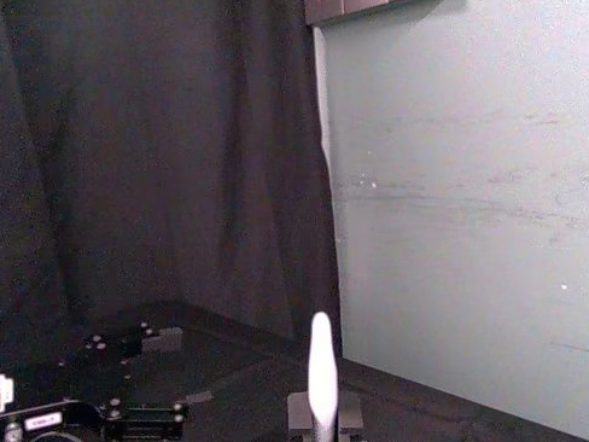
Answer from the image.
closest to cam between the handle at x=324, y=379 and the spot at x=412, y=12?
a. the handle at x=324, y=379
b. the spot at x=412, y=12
a
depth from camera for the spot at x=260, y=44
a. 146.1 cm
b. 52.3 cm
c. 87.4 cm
c
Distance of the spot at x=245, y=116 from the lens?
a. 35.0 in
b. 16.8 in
a
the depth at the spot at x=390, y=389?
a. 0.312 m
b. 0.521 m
b
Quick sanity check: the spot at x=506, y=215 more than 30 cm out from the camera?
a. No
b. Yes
b
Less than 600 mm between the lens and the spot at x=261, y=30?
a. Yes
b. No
b
